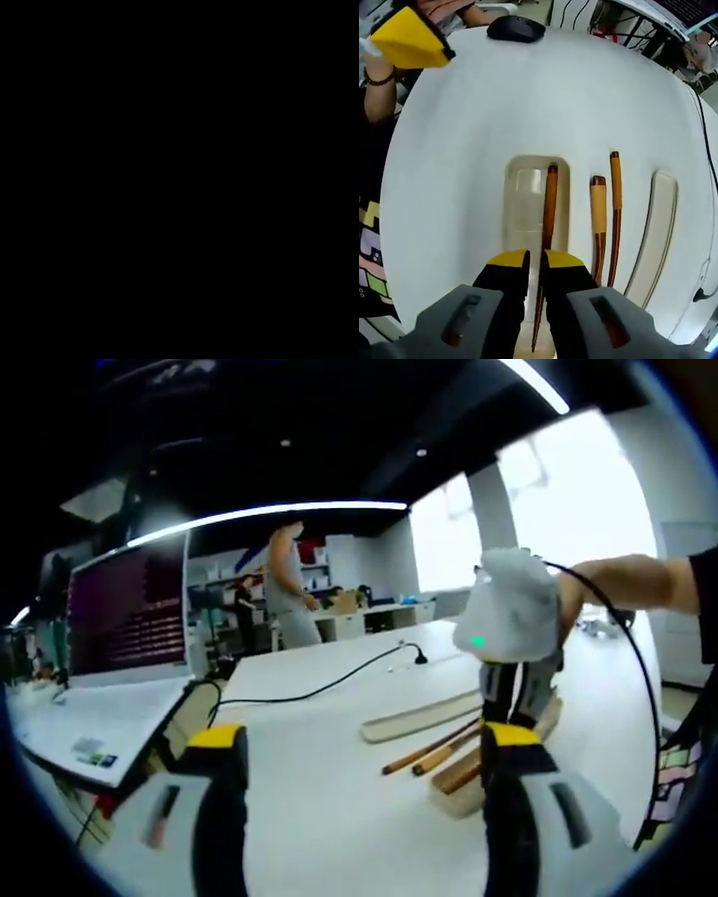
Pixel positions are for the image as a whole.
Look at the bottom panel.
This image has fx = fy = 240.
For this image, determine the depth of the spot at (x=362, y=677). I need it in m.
~0.58 meters
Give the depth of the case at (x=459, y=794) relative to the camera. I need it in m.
~0.17 meters
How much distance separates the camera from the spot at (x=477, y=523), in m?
~2.73 meters
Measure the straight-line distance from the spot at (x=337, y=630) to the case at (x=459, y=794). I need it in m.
~2.76 meters
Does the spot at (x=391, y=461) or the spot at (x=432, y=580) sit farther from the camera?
the spot at (x=432, y=580)
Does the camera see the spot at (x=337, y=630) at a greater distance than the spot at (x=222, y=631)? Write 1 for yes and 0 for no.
0
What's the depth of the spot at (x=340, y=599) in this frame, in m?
~3.07 meters
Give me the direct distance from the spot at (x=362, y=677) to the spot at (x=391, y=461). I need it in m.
~3.10 meters
